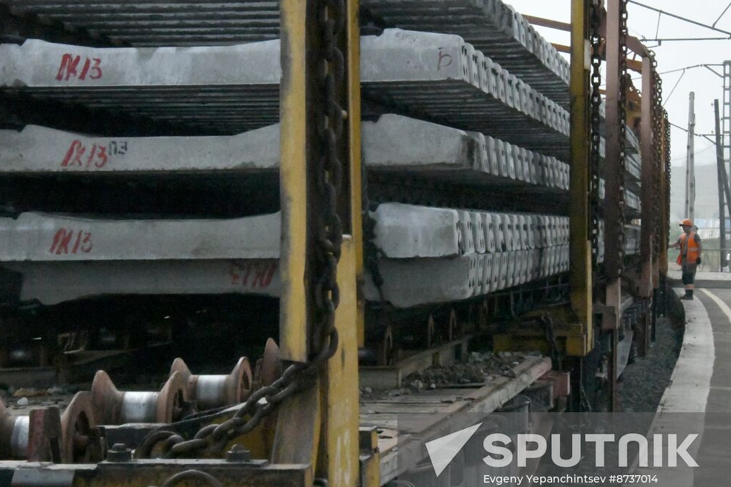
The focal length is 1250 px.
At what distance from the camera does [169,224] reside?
15.1 ft

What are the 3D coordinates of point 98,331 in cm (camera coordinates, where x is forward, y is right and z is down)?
(557, -119, 39)

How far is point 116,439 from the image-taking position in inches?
135

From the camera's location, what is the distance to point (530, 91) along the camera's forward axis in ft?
21.7

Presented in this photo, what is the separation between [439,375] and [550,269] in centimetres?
235

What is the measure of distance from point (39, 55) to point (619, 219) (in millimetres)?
6453

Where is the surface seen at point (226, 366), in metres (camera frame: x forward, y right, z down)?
(5.53, -0.62, 0.54)

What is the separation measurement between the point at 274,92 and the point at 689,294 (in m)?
25.6

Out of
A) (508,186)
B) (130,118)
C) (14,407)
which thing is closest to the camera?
(14,407)

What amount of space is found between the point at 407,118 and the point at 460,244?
0.53 meters

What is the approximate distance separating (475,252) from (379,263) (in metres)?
0.54

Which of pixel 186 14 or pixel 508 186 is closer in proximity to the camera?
pixel 186 14

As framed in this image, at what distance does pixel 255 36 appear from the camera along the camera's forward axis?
5077 mm

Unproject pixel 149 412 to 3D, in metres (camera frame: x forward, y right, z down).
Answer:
(3.67, -0.63, 0.50)

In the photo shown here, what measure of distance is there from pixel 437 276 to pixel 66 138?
1490 mm

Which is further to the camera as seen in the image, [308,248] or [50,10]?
[50,10]

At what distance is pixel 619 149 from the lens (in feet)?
32.9

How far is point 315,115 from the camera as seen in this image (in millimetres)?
2996

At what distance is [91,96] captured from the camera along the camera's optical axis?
4841mm

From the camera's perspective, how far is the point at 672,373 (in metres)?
14.1

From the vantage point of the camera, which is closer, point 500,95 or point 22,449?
point 22,449

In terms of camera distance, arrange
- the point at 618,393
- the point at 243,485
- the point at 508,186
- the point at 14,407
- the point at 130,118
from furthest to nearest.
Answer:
1. the point at 618,393
2. the point at 508,186
3. the point at 130,118
4. the point at 14,407
5. the point at 243,485

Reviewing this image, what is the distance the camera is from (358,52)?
14.7 feet
